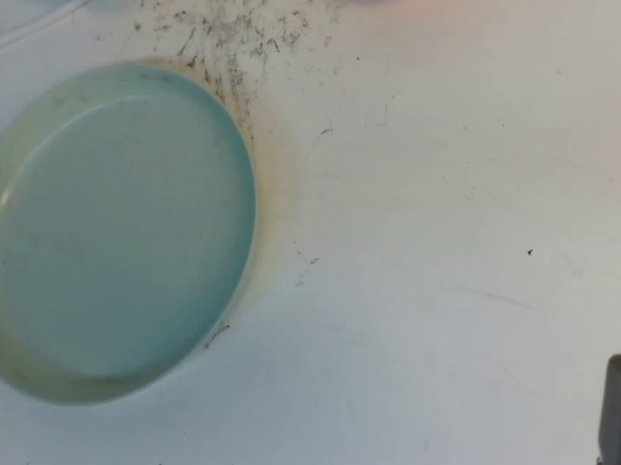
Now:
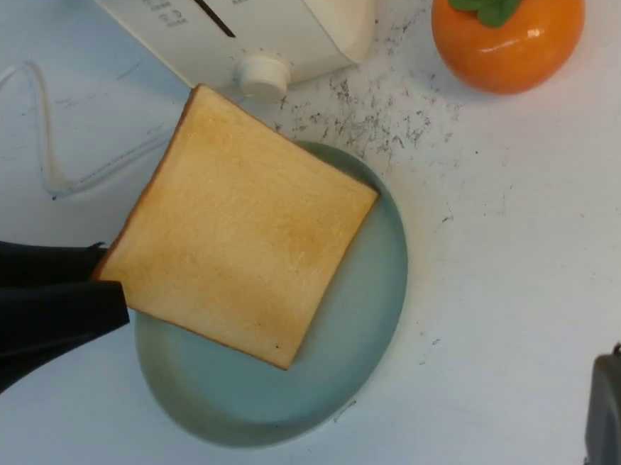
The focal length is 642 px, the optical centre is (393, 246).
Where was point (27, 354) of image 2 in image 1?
out of view
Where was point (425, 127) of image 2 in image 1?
[303, 30]
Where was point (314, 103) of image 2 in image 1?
[178, 0]
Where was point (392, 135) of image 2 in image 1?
[267, 38]
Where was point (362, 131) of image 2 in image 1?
[233, 32]
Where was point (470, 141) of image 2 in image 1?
[350, 46]
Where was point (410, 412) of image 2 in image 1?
[286, 335]
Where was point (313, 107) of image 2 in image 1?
[178, 4]
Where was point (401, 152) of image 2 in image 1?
[276, 57]
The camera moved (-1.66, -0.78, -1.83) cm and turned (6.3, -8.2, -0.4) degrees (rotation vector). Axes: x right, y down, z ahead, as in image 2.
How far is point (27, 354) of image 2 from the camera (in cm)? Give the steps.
In image 1: out of view, so can't triangulate
Depth ≈ 27.4 cm
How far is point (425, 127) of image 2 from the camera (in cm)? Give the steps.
In image 1: (303, 30)
Lens distortion: small
Corrected for the turn = (303, 30) rotated by (-6.3, 8.2, 0.4) degrees = (398, 108)
Parallax in x = 398 − 425 = -27 px
Pixels from centre = 398 − 393 = 5 px
Depth = (focal length × move right − pixels from centre × move ahead) / parallax = (642 × (-1.66) − 5 × (-1.83)) / (-27) = (-1065.72 − (-9.15)) / (-27) = -1056.57 / (-27) = 39.1 cm
